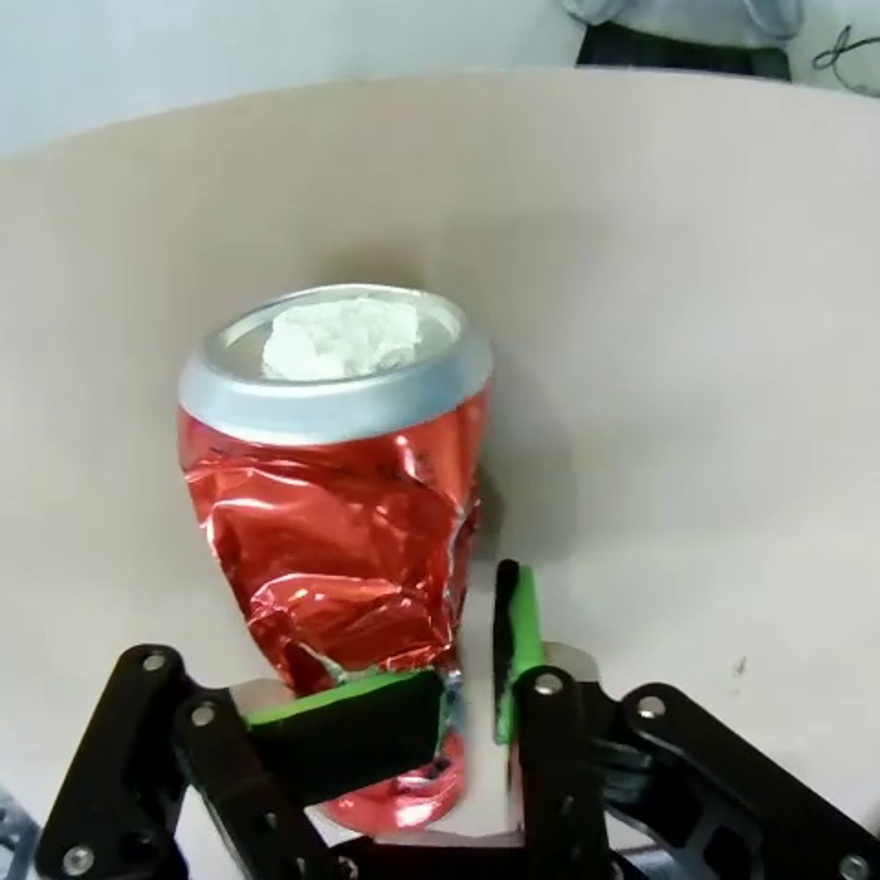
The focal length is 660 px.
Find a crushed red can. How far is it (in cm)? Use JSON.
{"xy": [330, 486], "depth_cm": 10.3}
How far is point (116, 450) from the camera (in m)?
0.152
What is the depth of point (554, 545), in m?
0.165
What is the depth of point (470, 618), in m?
0.178
